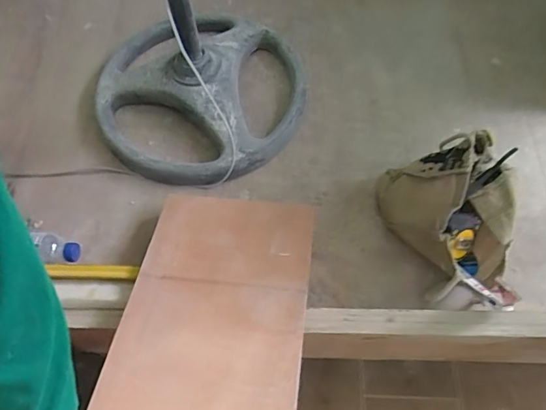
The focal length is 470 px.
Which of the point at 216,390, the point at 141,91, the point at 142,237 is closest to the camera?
the point at 216,390

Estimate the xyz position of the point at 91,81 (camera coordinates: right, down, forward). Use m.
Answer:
(-0.396, -0.269, 1.019)

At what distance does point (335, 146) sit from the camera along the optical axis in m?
0.876

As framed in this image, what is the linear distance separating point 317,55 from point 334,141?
219 mm

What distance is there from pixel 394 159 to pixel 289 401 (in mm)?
473

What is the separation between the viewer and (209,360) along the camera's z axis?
59.5 centimetres

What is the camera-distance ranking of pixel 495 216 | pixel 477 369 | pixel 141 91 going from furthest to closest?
pixel 477 369 > pixel 141 91 > pixel 495 216

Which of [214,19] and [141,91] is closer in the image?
[141,91]

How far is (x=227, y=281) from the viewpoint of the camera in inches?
26.40

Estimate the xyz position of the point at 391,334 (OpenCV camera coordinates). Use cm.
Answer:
(16.8, 18.5, 66.8)

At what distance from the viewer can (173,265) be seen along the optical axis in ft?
2.257

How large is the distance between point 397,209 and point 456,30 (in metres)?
0.670

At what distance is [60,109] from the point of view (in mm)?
1005

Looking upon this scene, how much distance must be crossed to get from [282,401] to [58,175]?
1.900 ft

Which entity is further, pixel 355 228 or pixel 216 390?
pixel 355 228

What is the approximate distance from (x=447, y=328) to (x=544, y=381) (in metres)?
0.495

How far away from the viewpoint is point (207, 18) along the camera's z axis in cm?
101.0

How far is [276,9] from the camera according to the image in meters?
1.206

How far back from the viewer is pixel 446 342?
0.707 meters

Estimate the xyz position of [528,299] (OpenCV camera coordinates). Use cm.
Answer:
(39.4, 14.6, 72.2)

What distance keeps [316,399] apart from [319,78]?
2.199ft

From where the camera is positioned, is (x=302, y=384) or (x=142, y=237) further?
(x=302, y=384)

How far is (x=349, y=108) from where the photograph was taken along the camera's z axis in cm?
90.9
